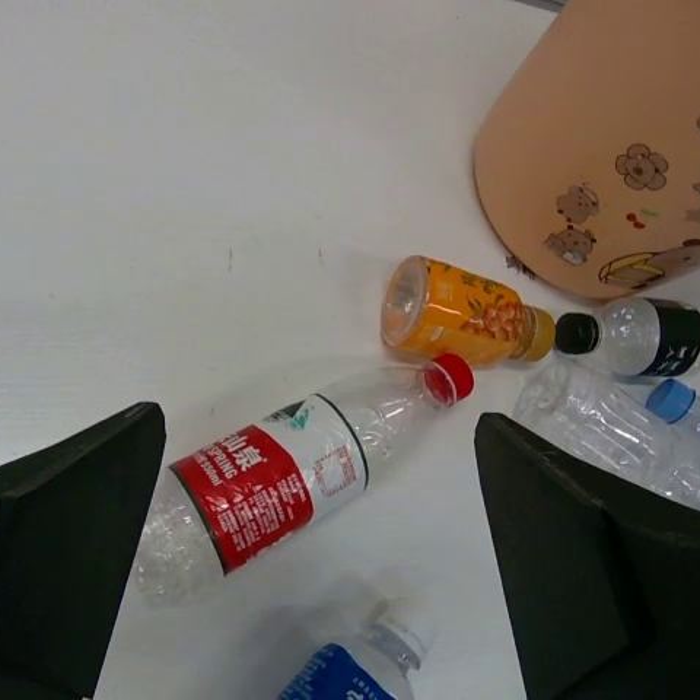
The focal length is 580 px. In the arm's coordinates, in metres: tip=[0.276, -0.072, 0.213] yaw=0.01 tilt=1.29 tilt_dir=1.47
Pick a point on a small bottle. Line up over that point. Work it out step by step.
Small bottle: pixel (442, 306)
Going straight down, the gripper lands at: (223, 494)
Error right in the image ~ 0.124 m
Error up in the image ~ 0.120 m
Image right, in the arm's axes = (cos(yaw), sin(yaw)) = (cos(0.01), sin(0.01)) = (1.000, 0.010)
Image up, in the arm's axes = (-sin(yaw), cos(yaw)) = (-0.010, 1.000)
Move = error right * image right + error up * image up = 0.124 * (1.000, 0.010) + 0.120 * (-0.010, 1.000) = (0.123, 0.121) m
Target = tip + move = (0.276, -0.072) + (0.123, 0.121) = (0.399, 0.049) m
Length of the move = sqrt(0.123**2 + 0.121**2) = 0.173 m
Lined up before moving (within 0.02 m)? 0.173 >= 0.02, so no
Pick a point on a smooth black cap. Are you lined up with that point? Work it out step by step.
Smooth black cap: pixel (578, 328)
Going straight down, the gripper lands at: (223, 494)
Error right in the image ~ 0.254 m
Error up in the image ~ 0.137 m
Image right, in the arm's axes = (cos(yaw), sin(yaw)) = (cos(0.01), sin(0.01)) = (1.000, 0.010)
Image up, in the arm's axes = (-sin(yaw), cos(yaw)) = (-0.010, 1.000)
Move = error right * image right + error up * image up = 0.254 * (1.000, 0.010) + 0.137 * (-0.010, 1.000) = (0.253, 0.140) m
Target = tip + move = (0.276, -0.072) + (0.253, 0.140) = (0.529, 0.068) m
Length of the move = sqrt(0.253**2 + 0.140**2) = 0.289 m
Lined up (within 0.02 m)? 0.289 >= 0.02, so no
